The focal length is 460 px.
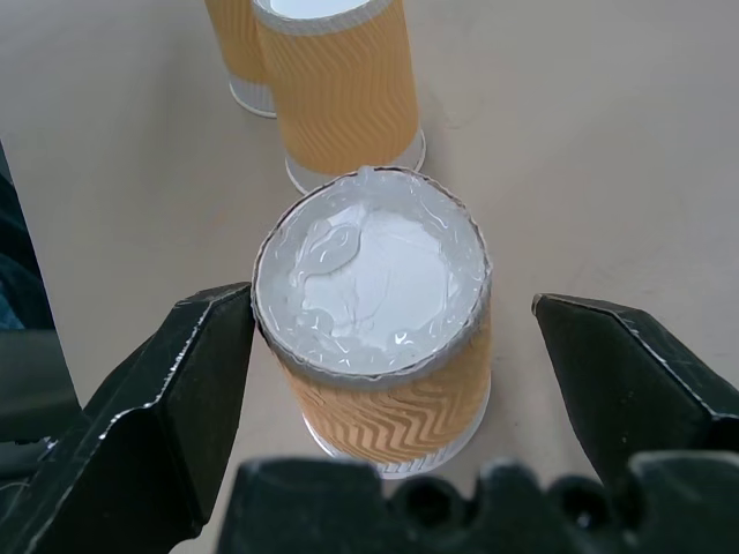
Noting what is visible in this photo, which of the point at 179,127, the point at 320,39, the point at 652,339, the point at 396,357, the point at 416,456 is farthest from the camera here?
the point at 179,127

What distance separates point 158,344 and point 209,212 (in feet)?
0.598

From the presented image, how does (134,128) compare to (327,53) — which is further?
(134,128)

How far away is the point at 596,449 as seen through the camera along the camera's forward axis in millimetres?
80

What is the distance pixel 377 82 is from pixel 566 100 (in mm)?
128

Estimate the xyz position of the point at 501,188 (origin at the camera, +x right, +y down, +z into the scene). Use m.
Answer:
(0.067, -0.043, 0.220)

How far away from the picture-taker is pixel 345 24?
15.5 cm

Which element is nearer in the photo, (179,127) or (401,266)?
(401,266)

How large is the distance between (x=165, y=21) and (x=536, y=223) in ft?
1.018

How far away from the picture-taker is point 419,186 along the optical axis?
11.0 centimetres

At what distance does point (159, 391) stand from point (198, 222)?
0.190 m

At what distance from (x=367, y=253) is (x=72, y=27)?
386 millimetres

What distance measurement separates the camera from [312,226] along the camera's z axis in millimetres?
108

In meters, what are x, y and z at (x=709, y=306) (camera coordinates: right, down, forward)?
(0.137, 0.012, 0.178)

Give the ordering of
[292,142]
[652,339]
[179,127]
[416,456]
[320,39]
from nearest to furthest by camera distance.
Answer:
[652,339] → [416,456] → [320,39] → [292,142] → [179,127]

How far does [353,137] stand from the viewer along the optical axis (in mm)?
185

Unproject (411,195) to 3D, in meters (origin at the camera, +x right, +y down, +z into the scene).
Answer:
(0.012, -0.019, 0.109)

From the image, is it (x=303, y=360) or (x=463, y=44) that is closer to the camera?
(x=303, y=360)

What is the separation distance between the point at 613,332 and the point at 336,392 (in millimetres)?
55

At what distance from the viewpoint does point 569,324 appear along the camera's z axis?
92 mm

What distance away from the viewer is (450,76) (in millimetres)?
267

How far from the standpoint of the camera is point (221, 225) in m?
0.231

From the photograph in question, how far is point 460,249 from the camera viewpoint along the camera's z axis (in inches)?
3.99
